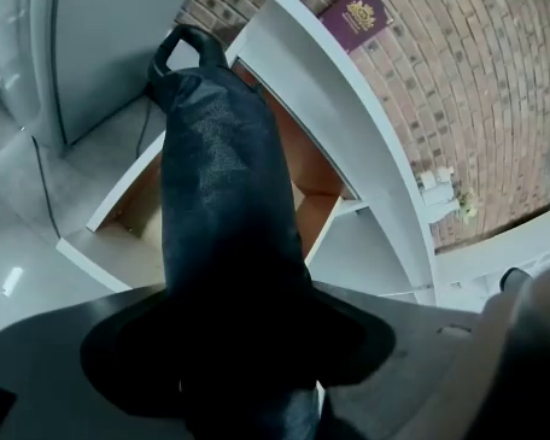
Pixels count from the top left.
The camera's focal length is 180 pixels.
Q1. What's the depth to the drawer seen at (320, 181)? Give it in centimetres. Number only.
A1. 33.3

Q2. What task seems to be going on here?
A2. A long dark item with a loop seems to be being put into or taken out of an open drawer.

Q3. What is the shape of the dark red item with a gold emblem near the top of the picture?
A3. Rectangular

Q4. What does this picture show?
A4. A wide-angle view shows a long dark item with a loop at its end in front of an open drawer in white furniture, with a brick-patterned surface to the right.

